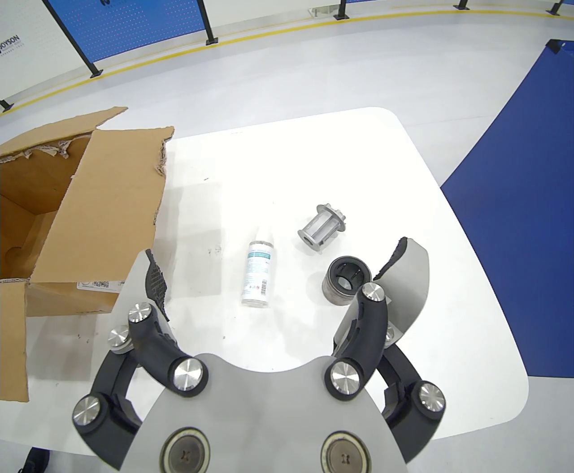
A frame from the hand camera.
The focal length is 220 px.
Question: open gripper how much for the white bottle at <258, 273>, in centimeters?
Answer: It measures about 4.3 centimeters.

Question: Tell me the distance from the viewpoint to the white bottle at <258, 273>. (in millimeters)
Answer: Depth: 308 millimeters.

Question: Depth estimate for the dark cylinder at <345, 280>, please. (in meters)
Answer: Roughly 0.282 meters.

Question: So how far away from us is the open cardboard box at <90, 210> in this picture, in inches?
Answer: Depth: 9.6 inches.

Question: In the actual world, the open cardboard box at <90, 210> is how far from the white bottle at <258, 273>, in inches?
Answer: Approximately 8.5 inches.

